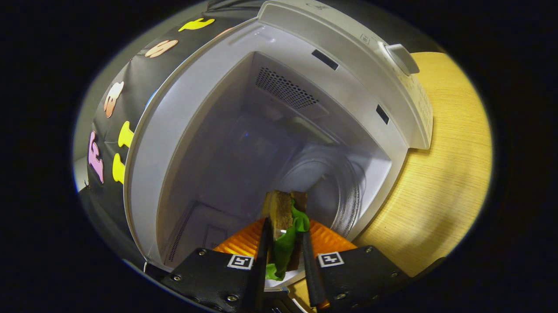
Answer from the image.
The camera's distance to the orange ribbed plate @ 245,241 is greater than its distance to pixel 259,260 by 21 mm.
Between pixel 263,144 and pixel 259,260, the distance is 261 mm.
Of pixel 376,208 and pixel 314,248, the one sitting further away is pixel 376,208.
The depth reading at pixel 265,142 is 303 mm.
